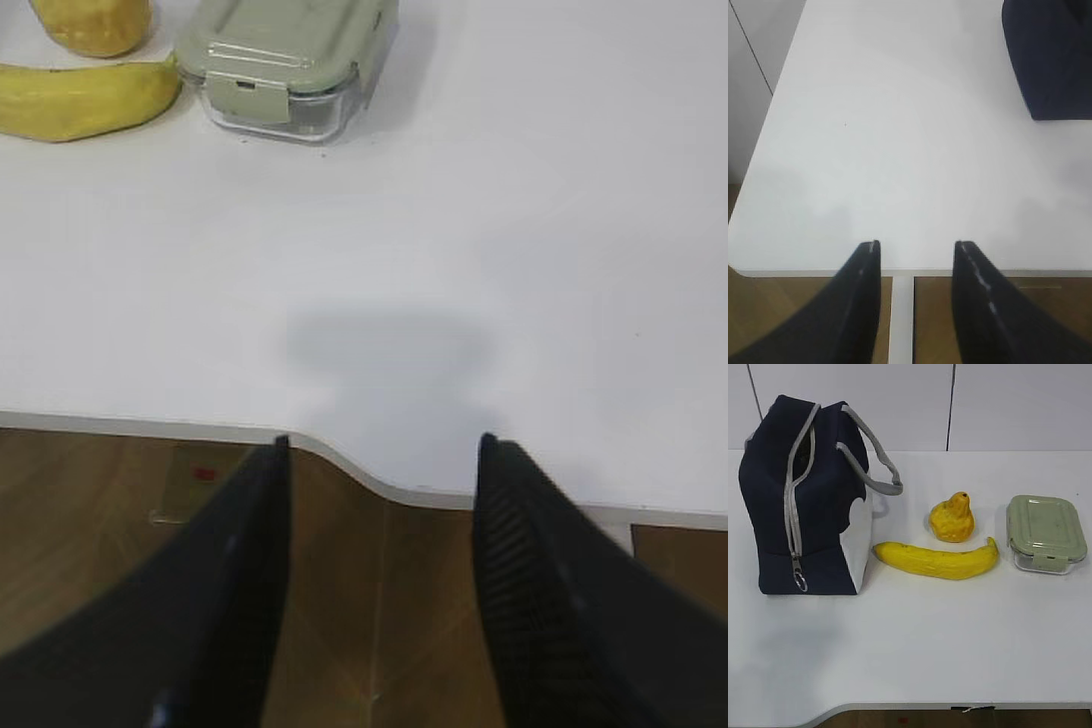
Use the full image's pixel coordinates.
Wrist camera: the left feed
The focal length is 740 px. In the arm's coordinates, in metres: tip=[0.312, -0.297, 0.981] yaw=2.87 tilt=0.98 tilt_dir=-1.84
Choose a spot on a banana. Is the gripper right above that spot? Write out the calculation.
Banana: pixel (41, 99)
Spot straight below the gripper: (373, 673)
Offset right in the image ≈ -0.185 m
Offset up in the image ≈ 0.295 m
Image right, in the arm's axes = (cos(yaw), sin(yaw)) = (cos(2.87), sin(2.87)) = (-0.963, 0.268)
Image up, in the arm's axes = (-sin(yaw), cos(yaw)) = (-0.268, -0.963)
Move = offset right × image right + offset up × image up = -0.185 × (-0.963, 0.268) + 0.295 × (-0.268, -0.963) = (0.099, -0.334) m
Goal = tip + move = (0.312, -0.297) + (0.099, -0.334) = (0.411, -0.631) m
Distance to move = √(0.099² + (-0.334)²) = 0.348 m
Lined up (within 0.02 m)? 0.348 ≥ 0.02, so no
